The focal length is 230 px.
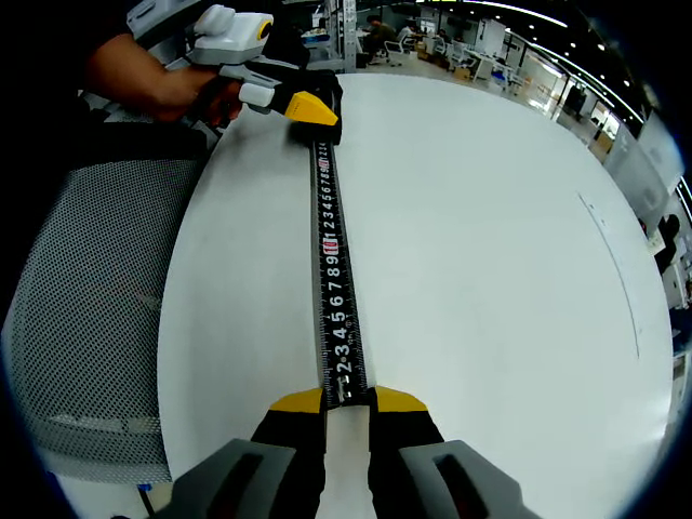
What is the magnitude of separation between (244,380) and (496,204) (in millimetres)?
262

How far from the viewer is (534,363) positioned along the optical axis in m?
0.12

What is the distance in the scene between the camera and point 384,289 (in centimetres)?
15.3

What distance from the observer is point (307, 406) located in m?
0.08

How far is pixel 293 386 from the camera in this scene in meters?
0.13

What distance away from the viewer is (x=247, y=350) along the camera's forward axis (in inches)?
5.35

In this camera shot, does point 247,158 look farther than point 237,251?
Yes

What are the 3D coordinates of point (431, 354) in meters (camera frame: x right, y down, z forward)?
(0.053, 0.051, 0.133)

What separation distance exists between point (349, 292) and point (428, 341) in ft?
0.20

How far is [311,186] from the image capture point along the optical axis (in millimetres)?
191

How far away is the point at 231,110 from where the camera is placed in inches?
6.96

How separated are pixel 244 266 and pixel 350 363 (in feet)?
0.35

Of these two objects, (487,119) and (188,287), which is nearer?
(188,287)

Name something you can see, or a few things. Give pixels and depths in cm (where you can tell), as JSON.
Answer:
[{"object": "mesh chair seat", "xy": [97, 314]}, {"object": "numbered blade", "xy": [330, 261], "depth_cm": 14.8}, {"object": "case", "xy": [330, 132], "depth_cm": 21.5}]

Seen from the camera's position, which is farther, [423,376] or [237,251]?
[237,251]

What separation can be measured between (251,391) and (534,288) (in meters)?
0.23

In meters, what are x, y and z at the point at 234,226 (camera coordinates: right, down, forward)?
(-0.101, -0.042, 0.179)

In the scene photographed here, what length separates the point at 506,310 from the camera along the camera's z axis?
0.14 m
